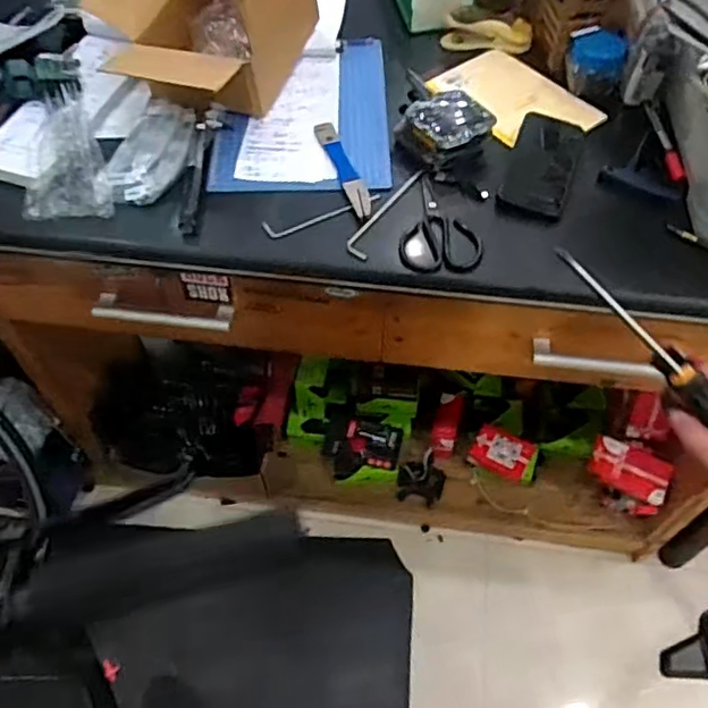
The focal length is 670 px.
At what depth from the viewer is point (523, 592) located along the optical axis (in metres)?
1.433

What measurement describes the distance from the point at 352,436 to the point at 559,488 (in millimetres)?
441

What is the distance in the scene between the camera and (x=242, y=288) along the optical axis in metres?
0.855

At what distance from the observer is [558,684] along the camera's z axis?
4.388 feet

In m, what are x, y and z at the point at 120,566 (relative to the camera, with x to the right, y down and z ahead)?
(-0.483, 0.440, 1.394)

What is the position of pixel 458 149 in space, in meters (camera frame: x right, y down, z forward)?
(0.128, -0.249, 0.819)

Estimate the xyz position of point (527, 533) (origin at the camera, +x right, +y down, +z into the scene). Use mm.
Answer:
(355, 369, 1381)

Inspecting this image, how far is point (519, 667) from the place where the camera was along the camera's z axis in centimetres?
135.5

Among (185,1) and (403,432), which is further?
(403,432)

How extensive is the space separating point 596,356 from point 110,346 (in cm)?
86.6

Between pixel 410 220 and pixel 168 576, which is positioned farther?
pixel 168 576

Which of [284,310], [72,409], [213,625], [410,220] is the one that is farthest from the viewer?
[213,625]

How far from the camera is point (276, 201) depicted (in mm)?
797

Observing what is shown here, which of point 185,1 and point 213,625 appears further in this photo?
point 213,625

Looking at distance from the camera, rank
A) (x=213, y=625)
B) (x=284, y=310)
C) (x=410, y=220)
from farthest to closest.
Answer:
(x=213, y=625), (x=284, y=310), (x=410, y=220)

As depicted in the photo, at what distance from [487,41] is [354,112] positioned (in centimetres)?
26.2

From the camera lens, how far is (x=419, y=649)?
52.99 inches

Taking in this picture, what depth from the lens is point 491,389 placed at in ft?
4.807

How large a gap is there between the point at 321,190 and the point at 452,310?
217mm

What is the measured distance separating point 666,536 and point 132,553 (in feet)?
3.607

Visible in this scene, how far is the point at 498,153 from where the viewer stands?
2.760 ft

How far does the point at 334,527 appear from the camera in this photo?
1482 mm

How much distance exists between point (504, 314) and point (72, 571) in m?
1.015
